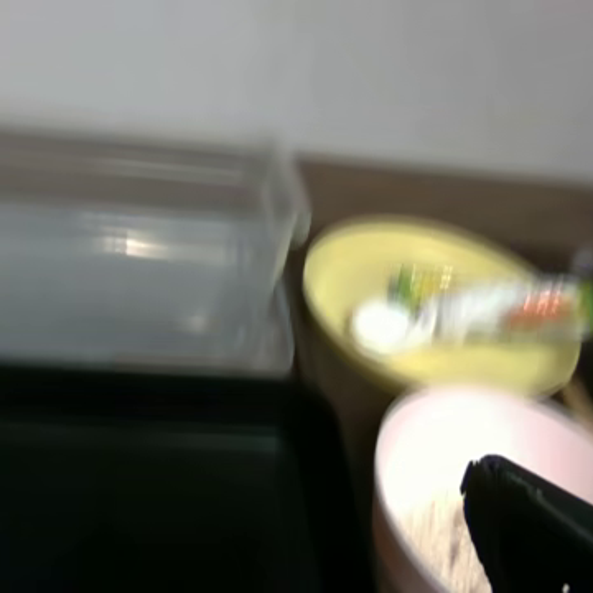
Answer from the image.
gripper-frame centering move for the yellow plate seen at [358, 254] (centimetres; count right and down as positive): [+10, +8]
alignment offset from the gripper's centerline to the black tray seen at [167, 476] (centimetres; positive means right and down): [-3, +12]
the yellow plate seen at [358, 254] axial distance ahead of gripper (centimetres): 31
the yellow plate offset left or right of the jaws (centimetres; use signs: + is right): +10
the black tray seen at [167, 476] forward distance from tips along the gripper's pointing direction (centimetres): 12
